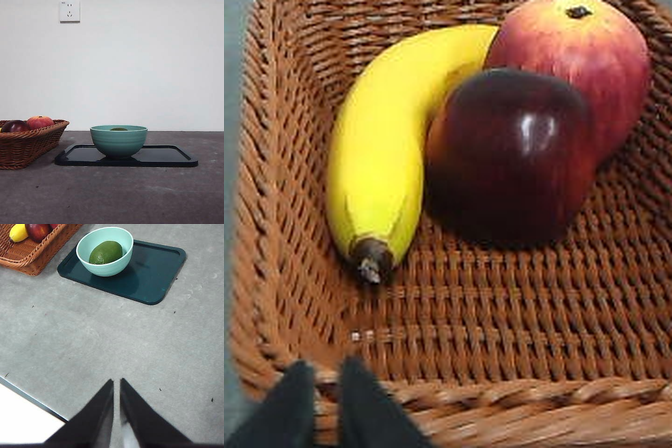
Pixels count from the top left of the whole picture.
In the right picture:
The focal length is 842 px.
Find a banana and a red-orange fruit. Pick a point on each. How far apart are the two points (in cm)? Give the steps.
Banana: pixel (388, 132), depth ≈ 32.6 cm
Red-orange fruit: pixel (576, 51), depth ≈ 33.6 cm
Offset across the image ≈ 8.2 cm
Depth offset = 33.6 − 32.6 = 1.0 cm
Total distance = √(offset across the image² + depth offset²) = √(8.2² + 1.0²) = 8.3 cm
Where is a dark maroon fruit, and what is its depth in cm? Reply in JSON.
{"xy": [509, 151], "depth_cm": 30.2}
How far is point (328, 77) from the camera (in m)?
0.427
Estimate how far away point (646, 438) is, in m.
0.193
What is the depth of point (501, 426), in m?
0.193
